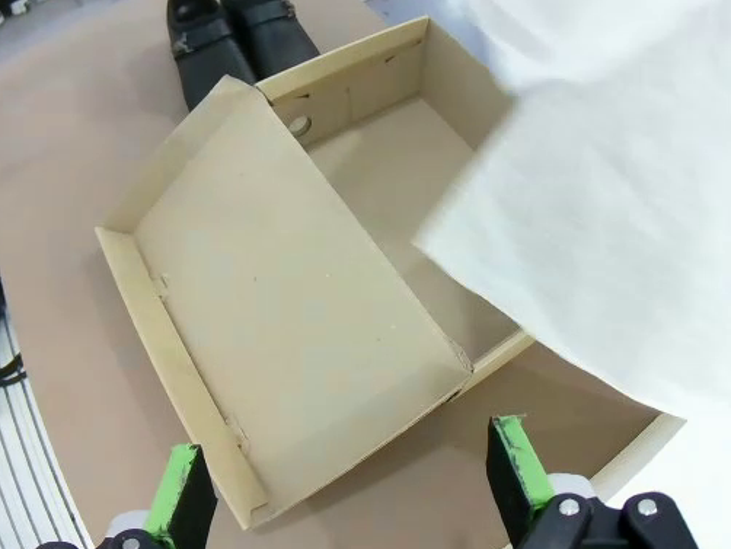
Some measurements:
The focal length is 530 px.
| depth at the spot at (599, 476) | 388 mm |
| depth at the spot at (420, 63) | 543 mm |
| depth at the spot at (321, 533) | 406 mm |
